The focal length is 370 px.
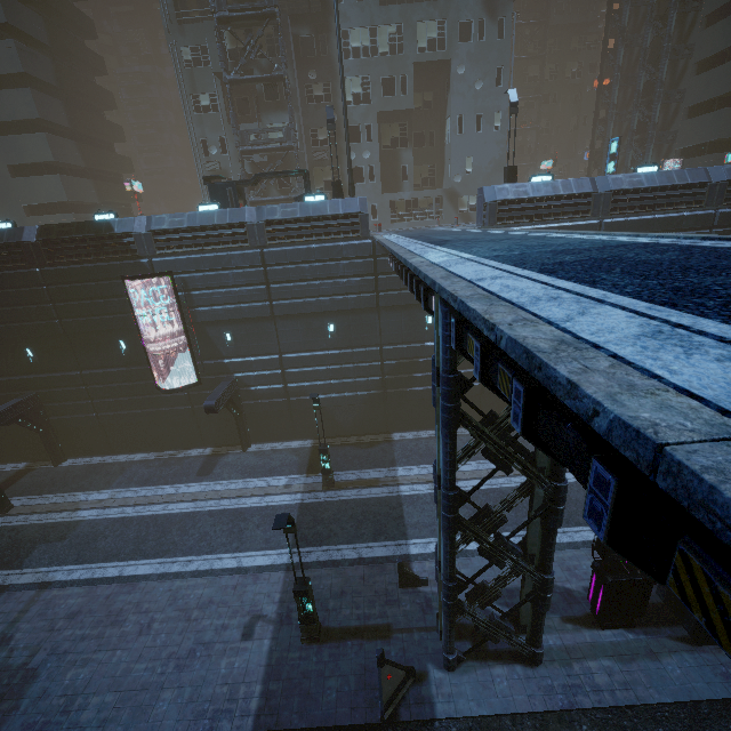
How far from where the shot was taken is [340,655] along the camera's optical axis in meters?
11.7

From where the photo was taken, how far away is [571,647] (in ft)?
37.3

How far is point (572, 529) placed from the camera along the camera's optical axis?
15508 mm

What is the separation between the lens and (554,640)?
1159cm

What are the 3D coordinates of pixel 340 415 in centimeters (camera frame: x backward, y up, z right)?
(-2330, -317, -157)

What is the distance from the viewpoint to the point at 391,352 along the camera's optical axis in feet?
70.9

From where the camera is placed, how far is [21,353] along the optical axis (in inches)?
844

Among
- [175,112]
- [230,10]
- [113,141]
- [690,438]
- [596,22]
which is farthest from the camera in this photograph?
[175,112]

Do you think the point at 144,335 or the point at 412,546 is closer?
the point at 412,546

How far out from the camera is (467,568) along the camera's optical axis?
14.2m

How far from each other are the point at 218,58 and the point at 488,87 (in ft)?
67.5

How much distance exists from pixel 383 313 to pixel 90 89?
3872 cm

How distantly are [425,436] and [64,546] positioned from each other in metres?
19.1

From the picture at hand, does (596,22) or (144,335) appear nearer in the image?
(144,335)

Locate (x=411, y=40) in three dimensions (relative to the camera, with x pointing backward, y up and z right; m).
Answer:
(-27.75, 24.67, 3.51)

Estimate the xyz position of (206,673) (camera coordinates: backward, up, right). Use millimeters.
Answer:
(-11516, -9698, -5020)

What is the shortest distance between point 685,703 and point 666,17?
46855 millimetres

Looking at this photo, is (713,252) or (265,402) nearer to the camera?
(713,252)

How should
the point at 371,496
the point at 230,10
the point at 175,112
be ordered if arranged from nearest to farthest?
1. the point at 371,496
2. the point at 230,10
3. the point at 175,112

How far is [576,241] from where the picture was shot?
23.1 ft

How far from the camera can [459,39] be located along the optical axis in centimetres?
2789

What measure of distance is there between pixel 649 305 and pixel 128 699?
16285 mm

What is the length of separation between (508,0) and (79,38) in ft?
132
